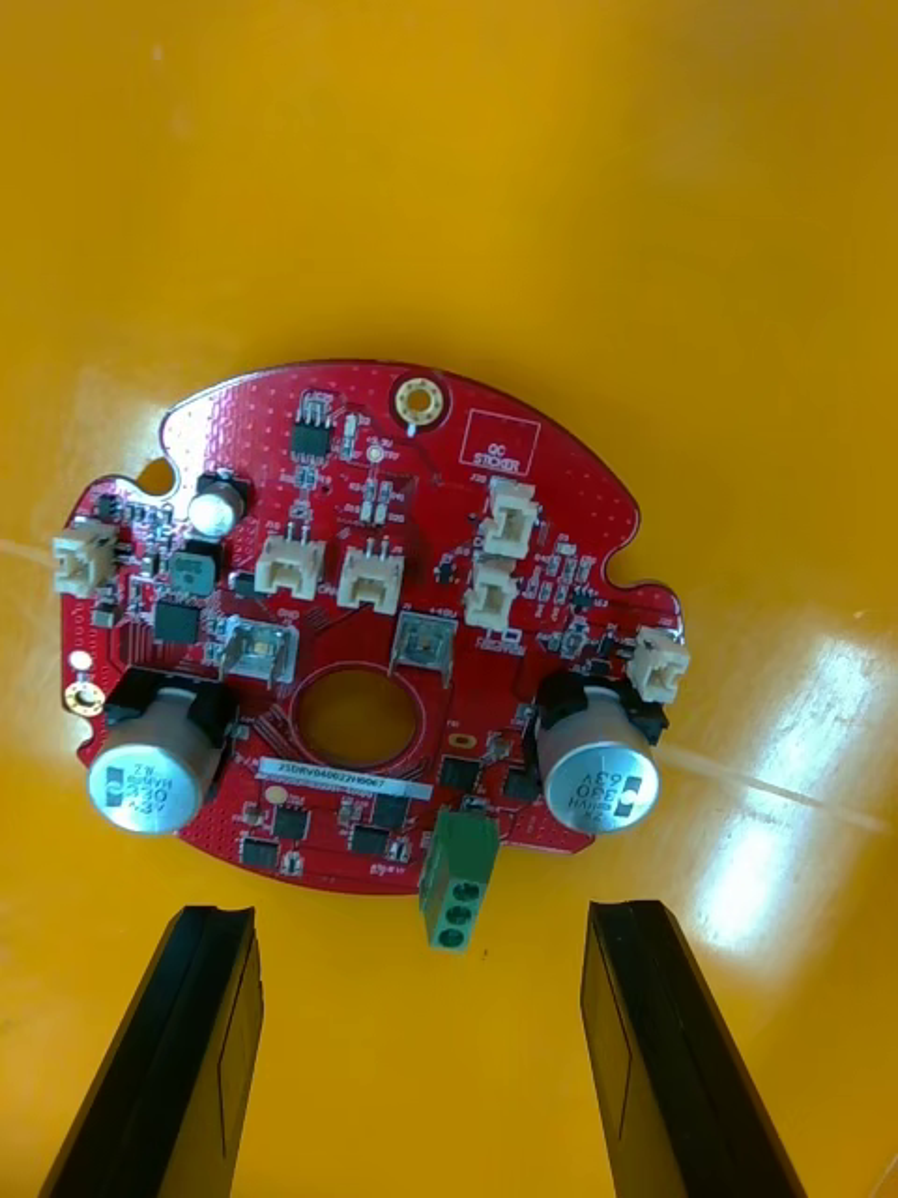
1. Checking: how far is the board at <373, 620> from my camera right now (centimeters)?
10.7 centimeters, roughly.
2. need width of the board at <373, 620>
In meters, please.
The board at <373, 620>: about 0.089 meters.
